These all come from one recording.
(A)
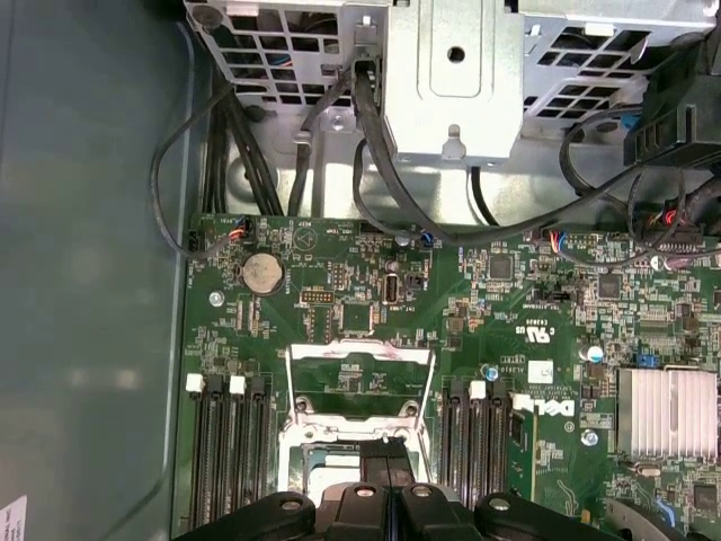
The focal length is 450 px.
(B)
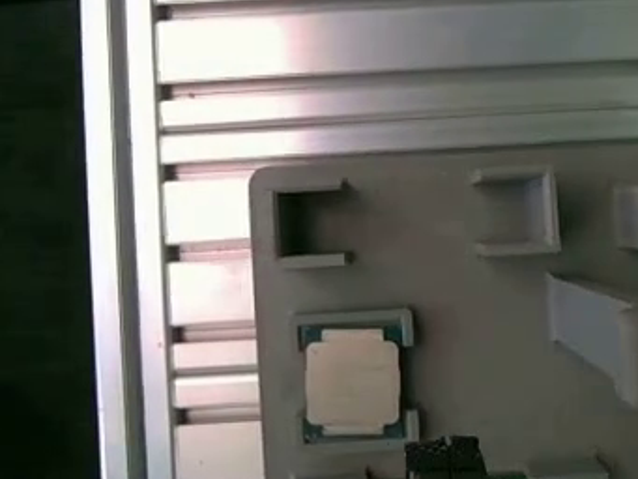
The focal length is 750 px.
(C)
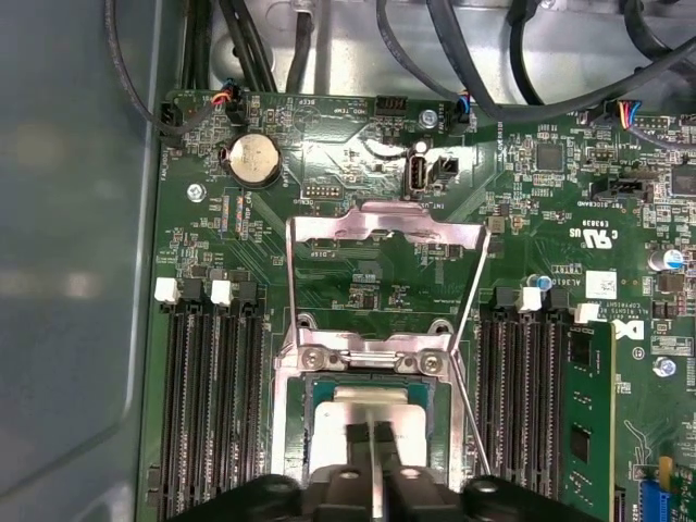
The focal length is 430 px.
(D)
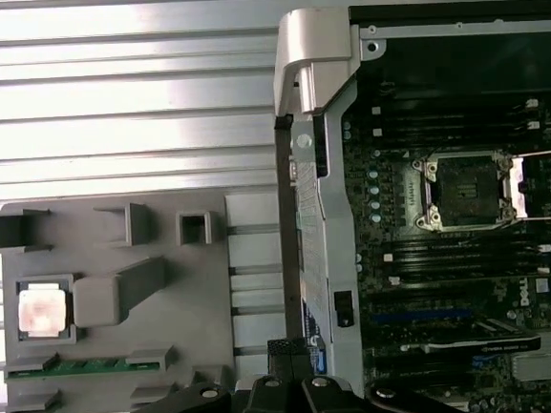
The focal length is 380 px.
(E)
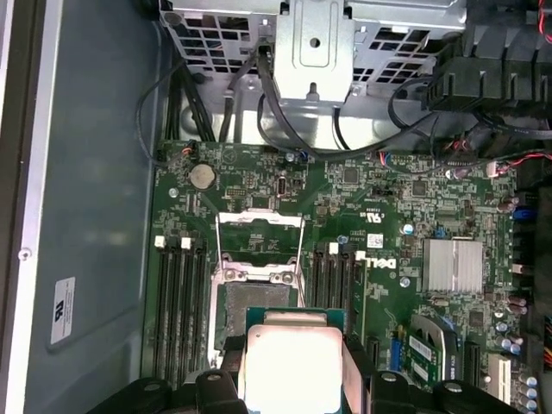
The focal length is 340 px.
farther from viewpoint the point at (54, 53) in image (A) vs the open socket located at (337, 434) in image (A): The open socket located at (337, 434) in image (A).
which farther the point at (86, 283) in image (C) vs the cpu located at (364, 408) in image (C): The cpu located at (364, 408) in image (C).
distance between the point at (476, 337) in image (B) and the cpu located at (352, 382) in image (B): 6 cm.
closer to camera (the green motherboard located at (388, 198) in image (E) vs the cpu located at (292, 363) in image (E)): The cpu.
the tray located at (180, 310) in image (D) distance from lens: 36 cm.
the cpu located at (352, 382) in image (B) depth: 35 cm.
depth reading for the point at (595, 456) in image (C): 15 cm.
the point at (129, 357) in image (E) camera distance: 26 cm.
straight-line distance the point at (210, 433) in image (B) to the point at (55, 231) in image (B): 96 cm.
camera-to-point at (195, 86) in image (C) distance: 19 cm.
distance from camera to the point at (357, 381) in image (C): 17 cm.
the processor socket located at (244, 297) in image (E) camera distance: 28 cm.
